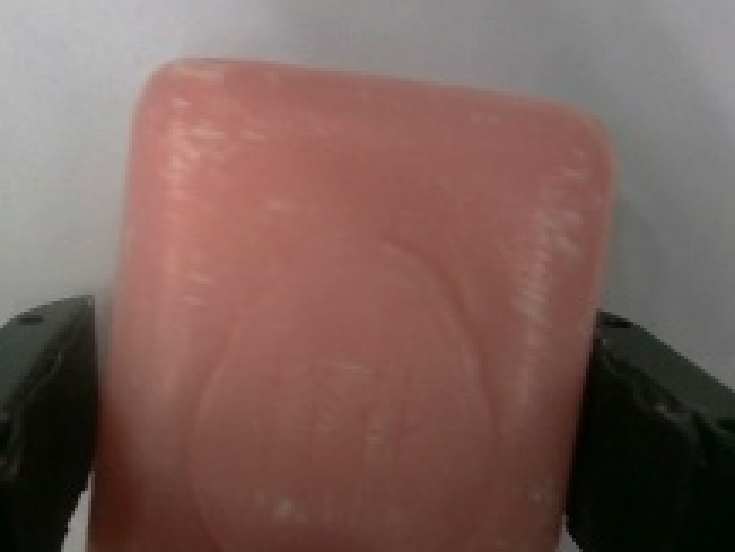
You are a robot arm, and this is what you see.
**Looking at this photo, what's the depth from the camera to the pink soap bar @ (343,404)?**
I'd estimate 6.6 centimetres.

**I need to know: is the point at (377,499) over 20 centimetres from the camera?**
No.

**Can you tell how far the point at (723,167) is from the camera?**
The camera is 11.6 centimetres from the point at (723,167).

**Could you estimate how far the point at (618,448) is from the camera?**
It's 7.8 centimetres away.

